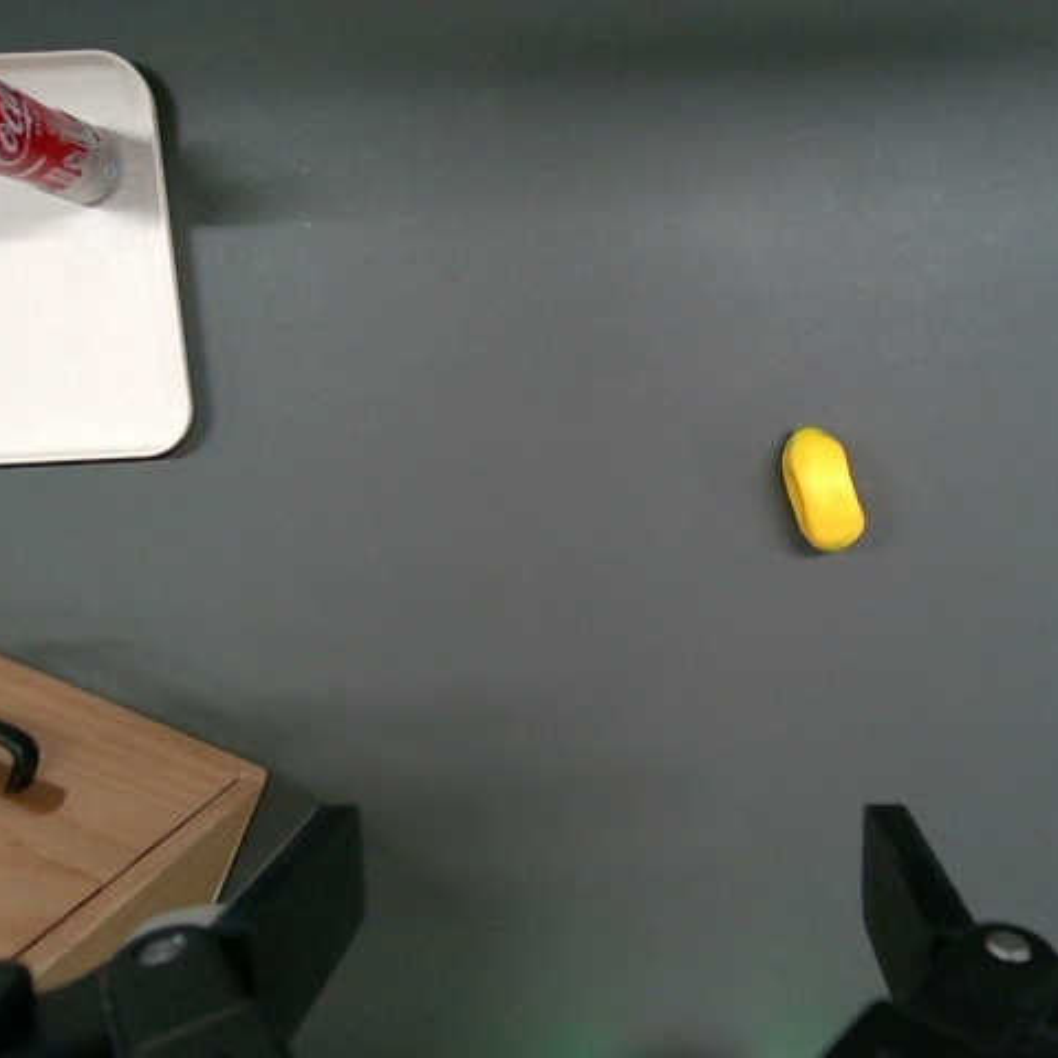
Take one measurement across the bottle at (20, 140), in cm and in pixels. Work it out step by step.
Real size ≈ 4.8 cm
Opposite edges: (8, 177), (35, 100)
Size in the image = sqrt((35 - 8)^2 + (177 - 100)^2) = 82 px
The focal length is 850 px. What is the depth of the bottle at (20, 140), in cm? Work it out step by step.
Distance = focal length * real size / size in the image = 850 * 4.8 / 82 = 49.8 cm
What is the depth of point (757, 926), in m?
0.66
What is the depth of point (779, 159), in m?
0.58
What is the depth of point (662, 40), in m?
0.56
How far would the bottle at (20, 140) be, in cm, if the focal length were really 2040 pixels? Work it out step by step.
Distance = focal length * real size / size in the image = 2040 * 4.8 / 82 = 119.4 cm
